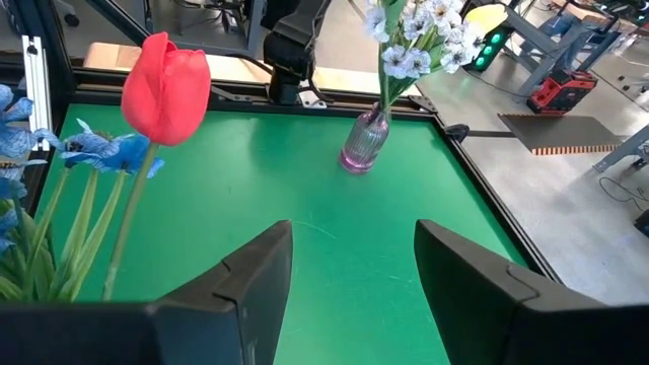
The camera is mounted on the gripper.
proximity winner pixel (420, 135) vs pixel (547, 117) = pixel (420, 135)
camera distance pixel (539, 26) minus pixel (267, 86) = 2.44 m
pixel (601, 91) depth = 4.05 m
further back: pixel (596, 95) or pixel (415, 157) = pixel (596, 95)
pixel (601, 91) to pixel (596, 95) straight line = 0.22 m
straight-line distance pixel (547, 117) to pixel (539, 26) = 0.86 m
